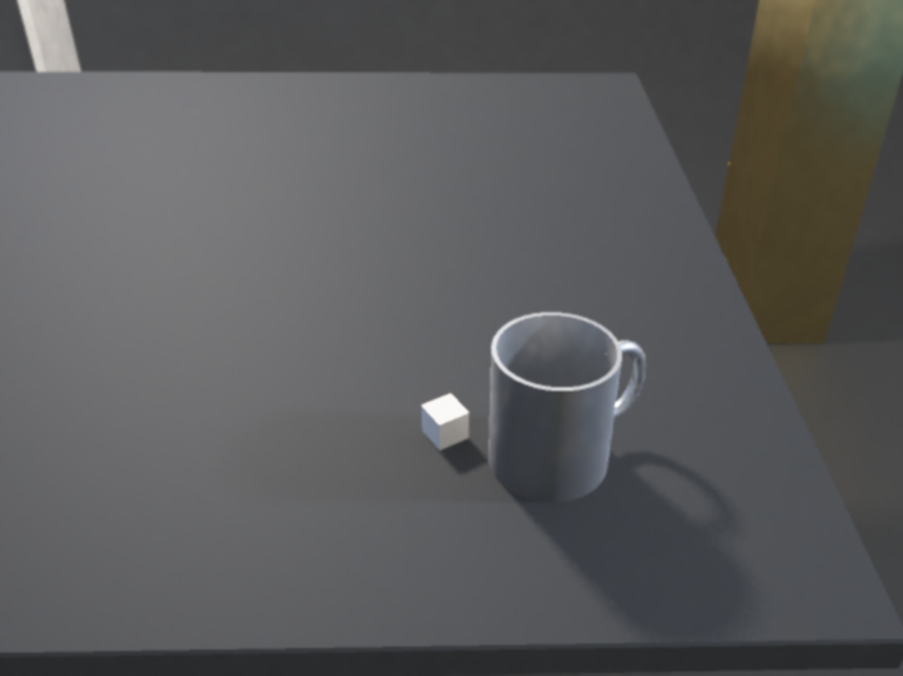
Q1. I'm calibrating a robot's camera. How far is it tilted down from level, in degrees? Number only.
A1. 36

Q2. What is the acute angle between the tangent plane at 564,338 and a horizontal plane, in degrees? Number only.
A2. 90

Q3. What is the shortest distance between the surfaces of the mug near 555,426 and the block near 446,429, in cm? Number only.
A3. 2.0

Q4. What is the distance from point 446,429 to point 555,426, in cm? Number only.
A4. 11.0

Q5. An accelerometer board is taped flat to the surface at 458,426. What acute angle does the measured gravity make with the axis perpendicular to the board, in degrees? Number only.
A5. 89

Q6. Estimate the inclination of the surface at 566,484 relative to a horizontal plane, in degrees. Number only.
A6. 90

